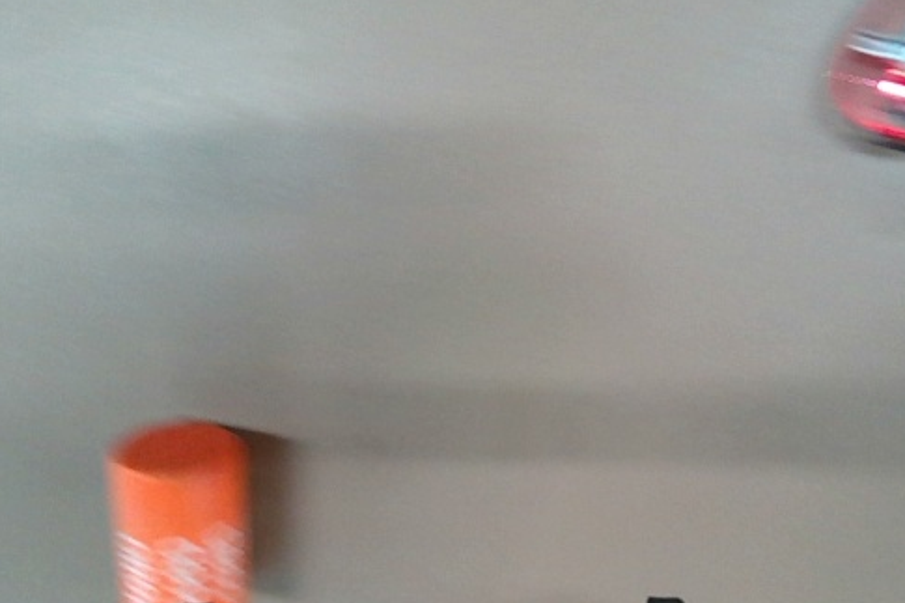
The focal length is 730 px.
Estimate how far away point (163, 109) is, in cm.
25.8
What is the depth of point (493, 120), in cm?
24.1
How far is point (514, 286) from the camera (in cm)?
25.9
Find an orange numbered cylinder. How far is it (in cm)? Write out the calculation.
Location: (174, 475)
Edges: (114, 532), (246, 529)
Apparent size = sqrt((246 - 114)^2 + (532 - 529)^2) = 132 px
Real size ≈ 4.9 cm
Distance from the camera = focal length * real size / apparent size = 730 * 4.9 / 132 = 27.1 cm
